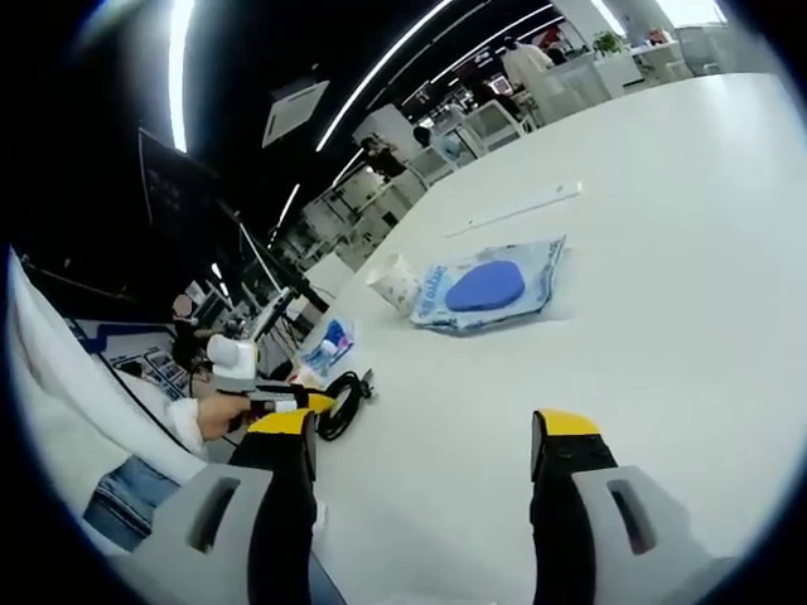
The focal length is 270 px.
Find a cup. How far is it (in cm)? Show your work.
Location: (391, 277)
Endpoints: (384, 299), (411, 269)
Size in the image = sqrt((411 - 384)**2 + (299 - 269)**2) = 40 px
Actual size ~ 6.0 cm
Distance from the camera = focal length * actual size / size in the image = 270 * 6.0 / 40 = 40.5 cm
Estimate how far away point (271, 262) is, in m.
0.79
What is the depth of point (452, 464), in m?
0.18
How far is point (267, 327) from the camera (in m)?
0.71
